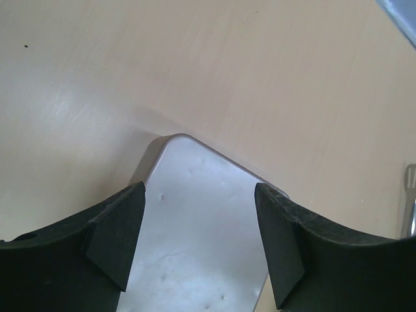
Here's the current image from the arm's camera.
fingertips—the tin at [195, 215] distance? (in inches) A rough figure will do. Write numbers in words.

Five inches.

